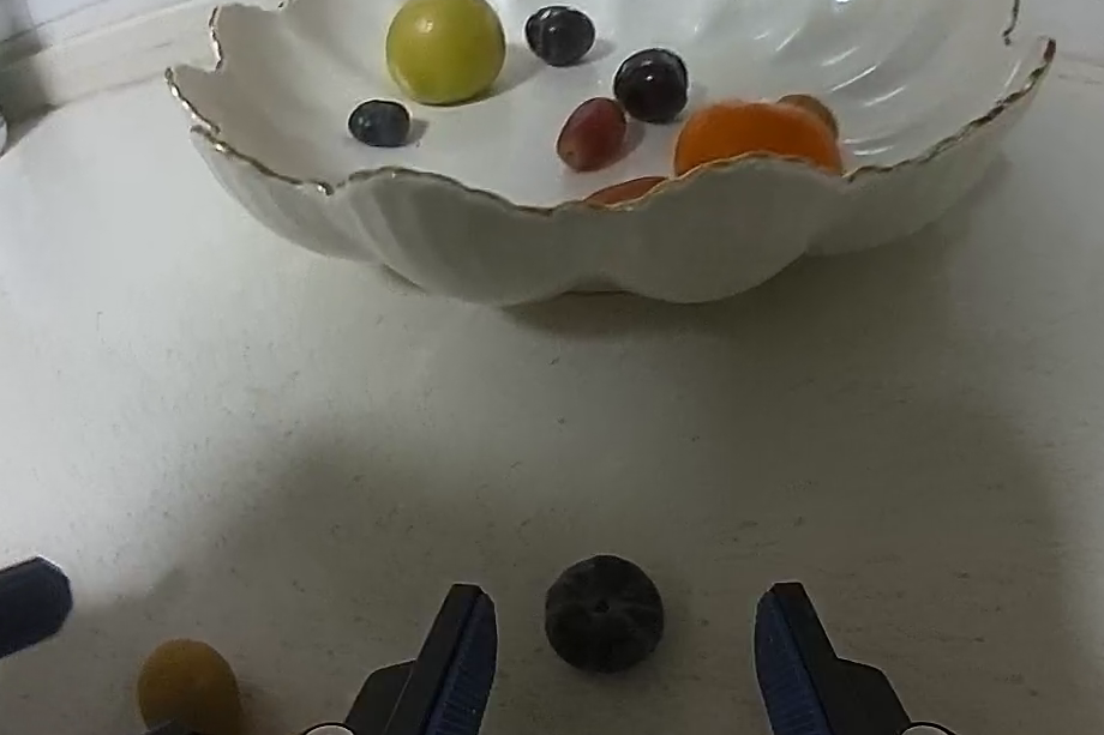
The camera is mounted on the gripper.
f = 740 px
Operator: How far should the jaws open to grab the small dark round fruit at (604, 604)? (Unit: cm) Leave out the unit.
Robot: 2.2
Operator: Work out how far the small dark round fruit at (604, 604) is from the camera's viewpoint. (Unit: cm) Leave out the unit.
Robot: 13.2
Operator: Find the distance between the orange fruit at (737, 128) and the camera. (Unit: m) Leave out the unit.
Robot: 0.183
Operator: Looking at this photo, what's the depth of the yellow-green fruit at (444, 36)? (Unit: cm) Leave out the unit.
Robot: 24.8
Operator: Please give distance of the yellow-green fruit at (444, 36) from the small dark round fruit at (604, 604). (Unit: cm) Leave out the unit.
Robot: 22.0
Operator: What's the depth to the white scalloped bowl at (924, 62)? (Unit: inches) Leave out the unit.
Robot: 8.9
